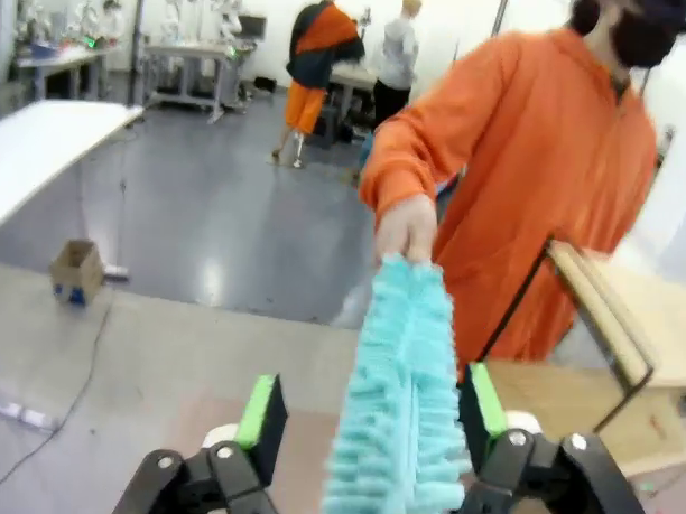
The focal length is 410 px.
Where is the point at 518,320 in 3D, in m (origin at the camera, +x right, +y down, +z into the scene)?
(0.342, 0.123, 0.735)

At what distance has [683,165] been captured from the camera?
4.734ft

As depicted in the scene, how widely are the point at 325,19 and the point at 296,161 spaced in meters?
1.44

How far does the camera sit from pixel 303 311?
2.23 metres

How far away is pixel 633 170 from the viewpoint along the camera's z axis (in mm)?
615

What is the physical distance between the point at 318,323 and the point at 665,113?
3.93m

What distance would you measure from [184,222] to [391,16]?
13.969ft

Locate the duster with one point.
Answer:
[396, 438]

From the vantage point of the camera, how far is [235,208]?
9.843ft

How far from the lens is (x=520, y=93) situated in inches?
22.93

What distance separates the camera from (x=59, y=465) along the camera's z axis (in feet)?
3.54

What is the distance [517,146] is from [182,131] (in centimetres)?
430.6

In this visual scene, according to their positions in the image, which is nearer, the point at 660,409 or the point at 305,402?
the point at 660,409

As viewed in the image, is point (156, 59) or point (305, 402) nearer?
point (305, 402)

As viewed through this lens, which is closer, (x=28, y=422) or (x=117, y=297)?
(x=28, y=422)

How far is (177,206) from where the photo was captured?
2.82 meters

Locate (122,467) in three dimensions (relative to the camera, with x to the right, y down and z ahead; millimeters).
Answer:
(-800, 762, 1182)

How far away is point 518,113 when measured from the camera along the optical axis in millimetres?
595
